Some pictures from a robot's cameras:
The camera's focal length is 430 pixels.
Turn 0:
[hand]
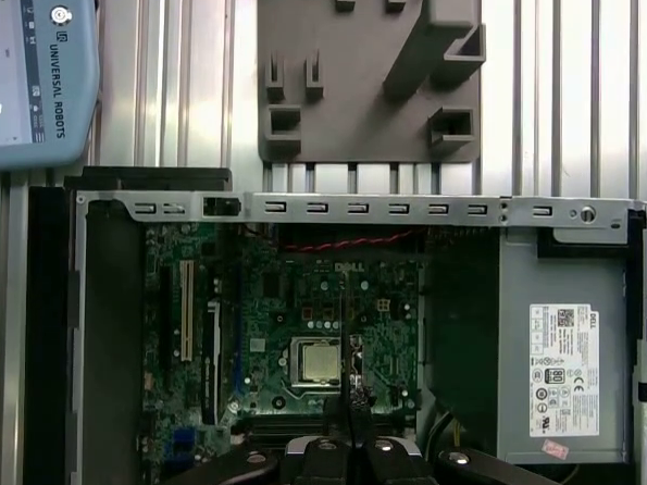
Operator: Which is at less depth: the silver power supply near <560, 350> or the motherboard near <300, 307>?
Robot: silver power supply
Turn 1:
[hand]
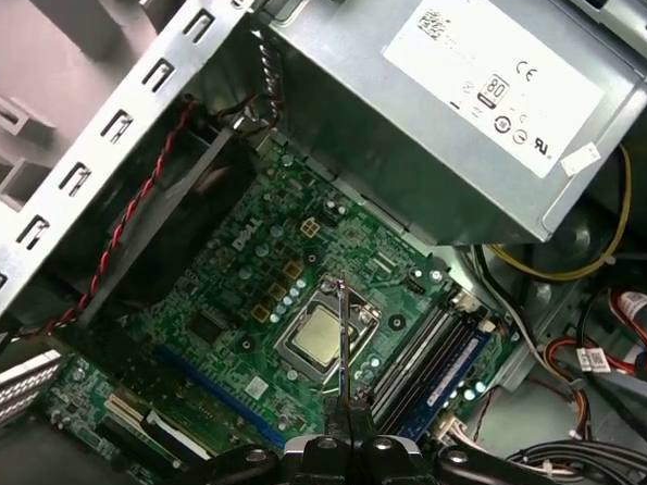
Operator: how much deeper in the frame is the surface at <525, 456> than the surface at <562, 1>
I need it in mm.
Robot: 97
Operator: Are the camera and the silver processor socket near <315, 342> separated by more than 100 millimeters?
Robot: Yes.
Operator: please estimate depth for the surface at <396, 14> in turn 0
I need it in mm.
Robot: 402
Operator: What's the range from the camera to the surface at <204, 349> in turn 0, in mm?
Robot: 310
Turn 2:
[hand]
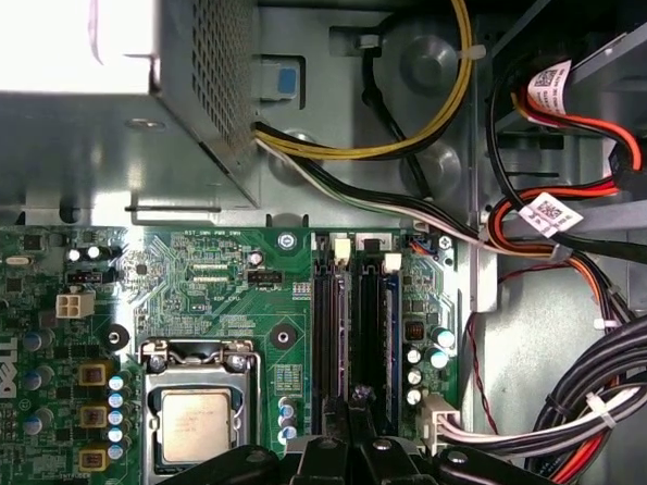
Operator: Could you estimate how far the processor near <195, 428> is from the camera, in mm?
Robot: 186
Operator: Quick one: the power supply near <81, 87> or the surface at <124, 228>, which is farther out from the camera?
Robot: surface at <124, 228>
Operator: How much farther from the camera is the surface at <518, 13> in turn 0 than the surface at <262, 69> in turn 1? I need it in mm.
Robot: 212
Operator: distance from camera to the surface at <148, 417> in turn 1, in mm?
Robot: 231
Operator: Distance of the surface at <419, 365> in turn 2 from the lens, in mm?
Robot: 191
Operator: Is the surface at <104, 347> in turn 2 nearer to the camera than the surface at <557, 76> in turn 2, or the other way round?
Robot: surface at <557, 76> in turn 2
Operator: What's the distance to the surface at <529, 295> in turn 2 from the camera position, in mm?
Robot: 219
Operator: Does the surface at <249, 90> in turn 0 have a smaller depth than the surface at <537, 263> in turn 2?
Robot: No.
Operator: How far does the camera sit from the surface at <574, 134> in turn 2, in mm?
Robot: 206
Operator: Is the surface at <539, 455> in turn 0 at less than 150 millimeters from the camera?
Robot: No.
